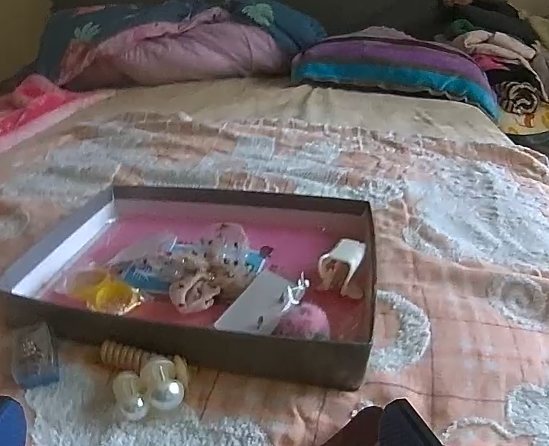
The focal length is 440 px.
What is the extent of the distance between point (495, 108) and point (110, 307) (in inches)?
50.58

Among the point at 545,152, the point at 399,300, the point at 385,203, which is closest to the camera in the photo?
the point at 399,300

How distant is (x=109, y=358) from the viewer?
0.283 m

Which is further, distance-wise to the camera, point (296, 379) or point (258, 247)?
point (258, 247)

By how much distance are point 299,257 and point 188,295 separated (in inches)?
5.06

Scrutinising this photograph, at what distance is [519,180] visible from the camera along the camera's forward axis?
0.646m

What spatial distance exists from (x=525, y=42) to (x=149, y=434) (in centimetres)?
190.8

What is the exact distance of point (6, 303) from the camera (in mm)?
304

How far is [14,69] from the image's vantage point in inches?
96.93

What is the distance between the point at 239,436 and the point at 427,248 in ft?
0.934

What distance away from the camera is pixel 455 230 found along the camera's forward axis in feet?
1.591

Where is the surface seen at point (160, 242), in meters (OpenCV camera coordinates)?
(-0.108, 0.018, 0.408)

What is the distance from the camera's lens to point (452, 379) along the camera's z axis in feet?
0.925

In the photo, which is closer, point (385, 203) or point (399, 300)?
point (399, 300)

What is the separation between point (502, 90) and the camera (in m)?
1.418

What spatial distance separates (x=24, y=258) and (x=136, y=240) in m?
0.126

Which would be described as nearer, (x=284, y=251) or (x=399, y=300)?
(x=399, y=300)

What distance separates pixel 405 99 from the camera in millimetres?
1177

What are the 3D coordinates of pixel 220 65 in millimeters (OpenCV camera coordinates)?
(-164, -528, 1389)

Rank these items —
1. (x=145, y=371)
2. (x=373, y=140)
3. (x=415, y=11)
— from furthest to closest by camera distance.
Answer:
(x=415, y=11)
(x=373, y=140)
(x=145, y=371)

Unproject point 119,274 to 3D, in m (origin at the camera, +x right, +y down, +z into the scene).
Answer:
(-0.137, 0.044, 0.370)

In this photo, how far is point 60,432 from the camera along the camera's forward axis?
23.6 cm

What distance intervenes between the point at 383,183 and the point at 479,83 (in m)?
0.858
